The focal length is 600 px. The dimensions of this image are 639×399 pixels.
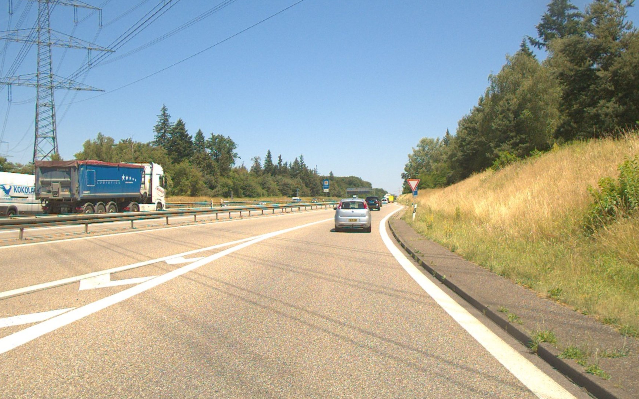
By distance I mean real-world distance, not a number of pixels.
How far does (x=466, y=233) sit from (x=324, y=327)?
44.2ft

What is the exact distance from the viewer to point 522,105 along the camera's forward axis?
64.9 meters

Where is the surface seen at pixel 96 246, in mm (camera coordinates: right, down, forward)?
(-6656, 1326, 17890)

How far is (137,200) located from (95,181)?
7356 mm

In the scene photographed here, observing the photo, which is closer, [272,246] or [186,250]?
[186,250]

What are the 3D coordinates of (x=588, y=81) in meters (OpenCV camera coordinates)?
(16.91, -7.06, 37.34)

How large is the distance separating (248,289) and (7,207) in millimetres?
28539

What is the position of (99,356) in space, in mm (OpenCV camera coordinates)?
(-2037, 1387, 5550)

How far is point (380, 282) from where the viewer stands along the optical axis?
11023 millimetres

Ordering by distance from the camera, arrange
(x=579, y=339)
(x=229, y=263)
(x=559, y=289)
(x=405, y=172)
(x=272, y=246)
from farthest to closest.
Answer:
(x=405, y=172), (x=272, y=246), (x=229, y=263), (x=559, y=289), (x=579, y=339)

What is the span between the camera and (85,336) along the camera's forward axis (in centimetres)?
625

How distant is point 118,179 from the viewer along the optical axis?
3637 centimetres

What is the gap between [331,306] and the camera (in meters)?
8.50

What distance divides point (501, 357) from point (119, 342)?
387 cm

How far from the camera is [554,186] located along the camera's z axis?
19.8 meters

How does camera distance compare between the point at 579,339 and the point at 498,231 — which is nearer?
the point at 579,339

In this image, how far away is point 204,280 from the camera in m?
10.8

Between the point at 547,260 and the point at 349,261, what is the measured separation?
15.4ft

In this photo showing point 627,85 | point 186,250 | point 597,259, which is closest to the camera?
point 597,259

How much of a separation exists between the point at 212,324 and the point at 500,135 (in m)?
76.8

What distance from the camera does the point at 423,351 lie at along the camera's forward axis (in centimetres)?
606

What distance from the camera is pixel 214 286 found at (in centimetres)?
1019

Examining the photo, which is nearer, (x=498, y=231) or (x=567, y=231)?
(x=567, y=231)
